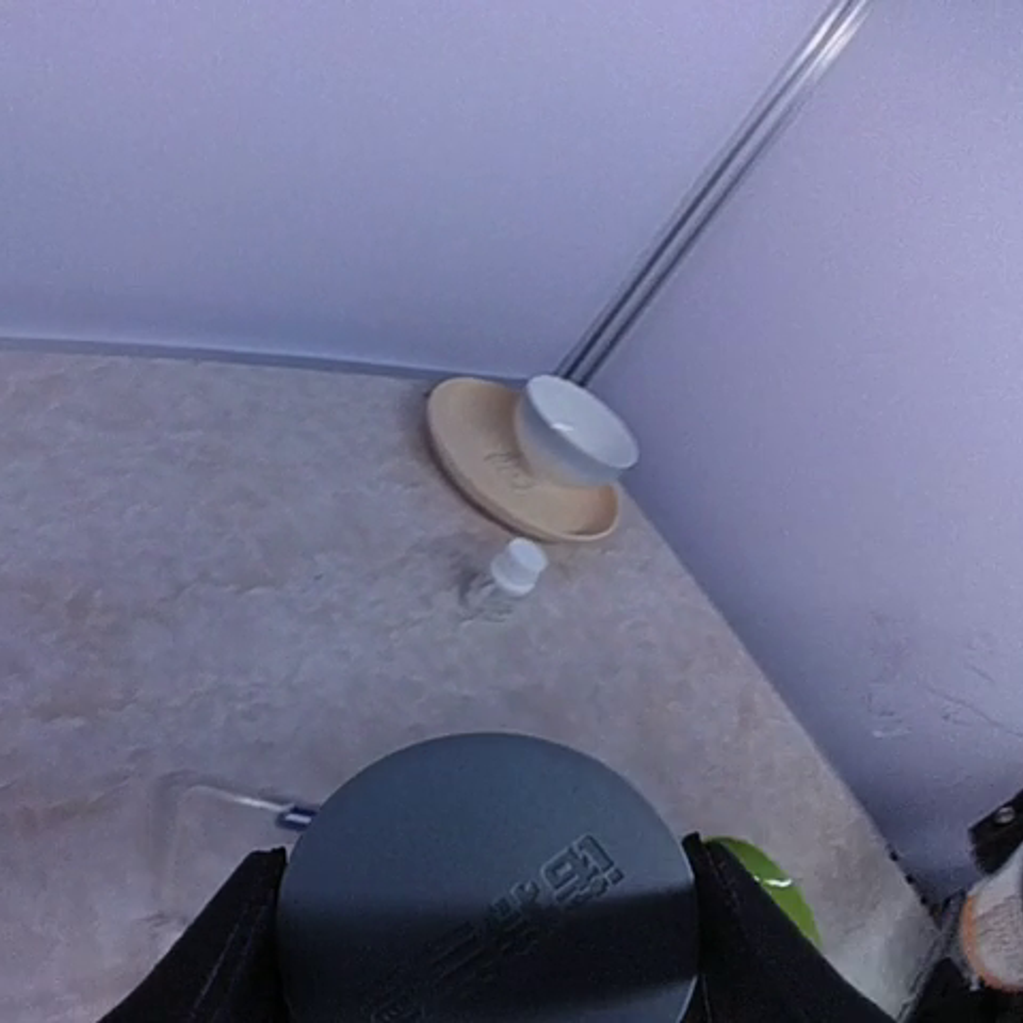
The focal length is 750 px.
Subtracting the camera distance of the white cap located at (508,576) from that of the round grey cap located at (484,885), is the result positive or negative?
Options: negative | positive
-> negative
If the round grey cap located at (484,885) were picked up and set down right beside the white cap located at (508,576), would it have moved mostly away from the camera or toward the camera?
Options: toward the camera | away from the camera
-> away from the camera
